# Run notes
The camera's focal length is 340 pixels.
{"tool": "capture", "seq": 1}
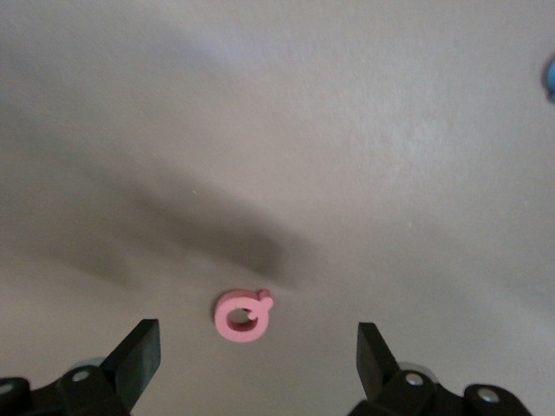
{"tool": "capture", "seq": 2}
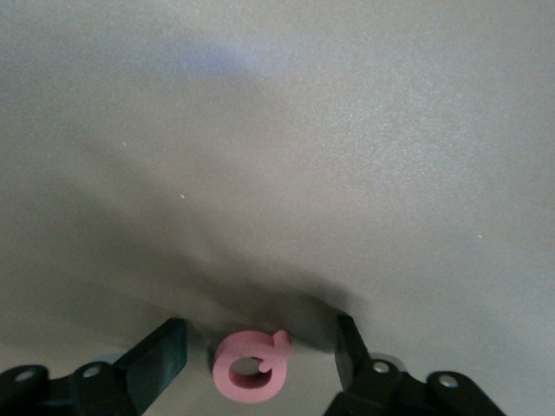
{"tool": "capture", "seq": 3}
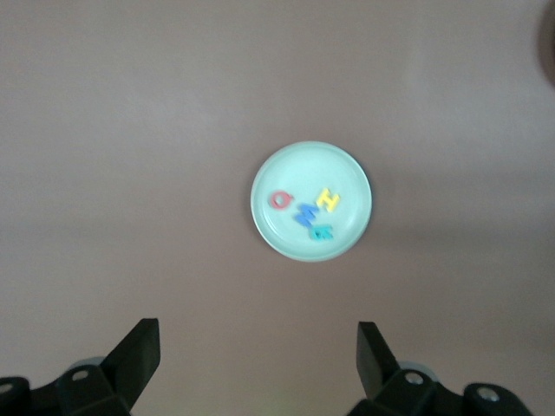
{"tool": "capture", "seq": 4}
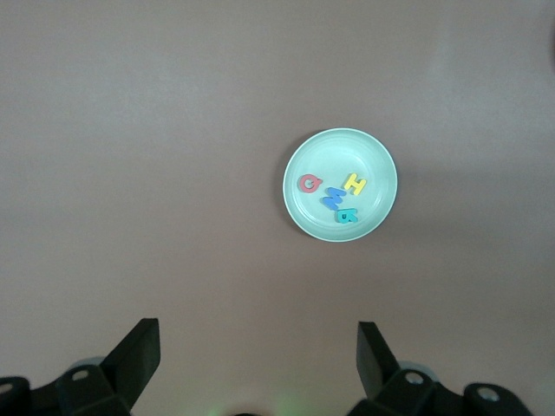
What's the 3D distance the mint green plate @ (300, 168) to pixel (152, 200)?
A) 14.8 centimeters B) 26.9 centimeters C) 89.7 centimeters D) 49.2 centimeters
B
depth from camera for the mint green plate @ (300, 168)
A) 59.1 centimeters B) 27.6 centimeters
A
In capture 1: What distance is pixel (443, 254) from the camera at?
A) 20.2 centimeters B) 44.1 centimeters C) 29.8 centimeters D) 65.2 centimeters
A
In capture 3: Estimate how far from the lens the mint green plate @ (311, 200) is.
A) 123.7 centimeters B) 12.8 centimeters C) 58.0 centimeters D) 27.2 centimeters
C
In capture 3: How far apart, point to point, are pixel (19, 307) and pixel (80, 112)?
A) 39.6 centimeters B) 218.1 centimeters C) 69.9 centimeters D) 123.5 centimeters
A
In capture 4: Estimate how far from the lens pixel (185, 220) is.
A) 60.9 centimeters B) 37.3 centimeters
A
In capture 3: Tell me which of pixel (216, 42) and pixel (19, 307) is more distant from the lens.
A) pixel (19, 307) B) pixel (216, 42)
A
